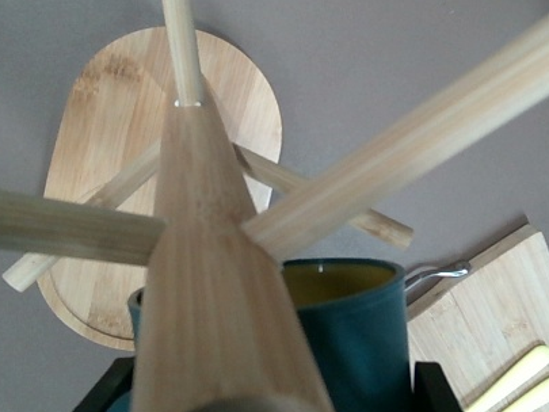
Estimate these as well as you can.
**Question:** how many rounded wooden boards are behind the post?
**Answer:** There is one rounded wooden board.

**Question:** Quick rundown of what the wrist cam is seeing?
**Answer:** A wooden stand with several pegs sticking out of its post fills the foreground, over a plain grey surface. Behind it are a rounded wooden board and dark teal mugs. At the lower right there's another piece of light wood with pale yellow handle-like items on it and a shiny metal piece nearby.

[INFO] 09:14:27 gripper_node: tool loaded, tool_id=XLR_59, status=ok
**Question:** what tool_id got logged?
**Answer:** XLR_59

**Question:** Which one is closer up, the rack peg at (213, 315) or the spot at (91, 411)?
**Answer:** The rack peg at (213, 315)

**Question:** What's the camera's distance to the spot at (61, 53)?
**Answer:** 30.8 centimeters

